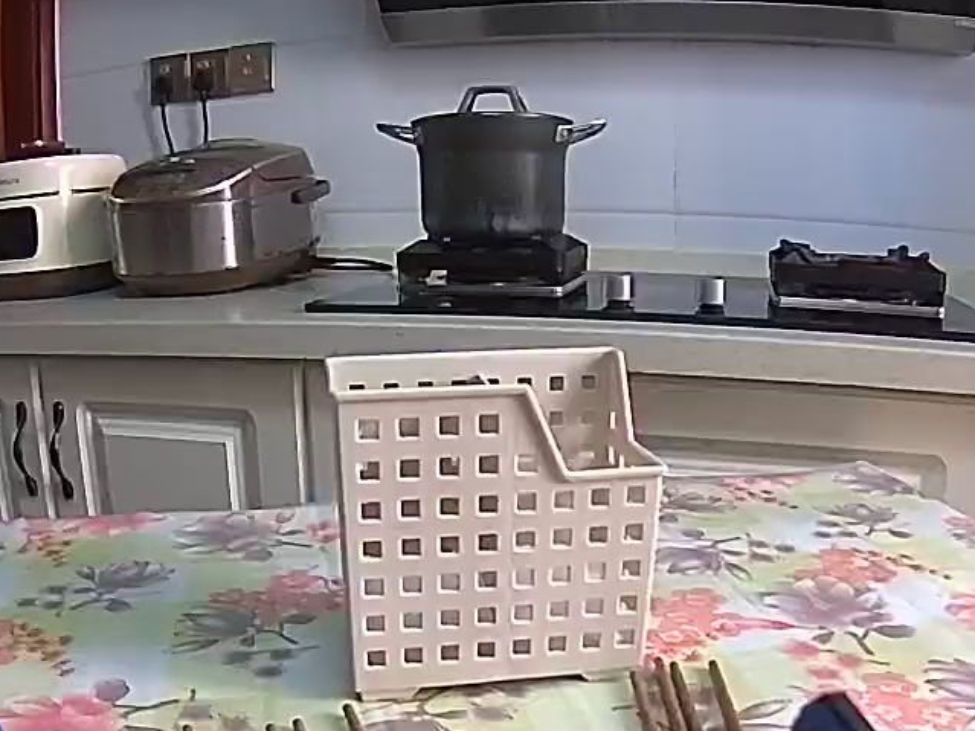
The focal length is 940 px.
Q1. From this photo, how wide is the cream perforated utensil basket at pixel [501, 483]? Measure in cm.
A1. 14.2 cm.

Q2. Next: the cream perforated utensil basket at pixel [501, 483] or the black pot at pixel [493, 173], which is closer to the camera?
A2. The cream perforated utensil basket.

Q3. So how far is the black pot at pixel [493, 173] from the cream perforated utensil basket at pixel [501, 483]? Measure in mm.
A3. 791 mm.

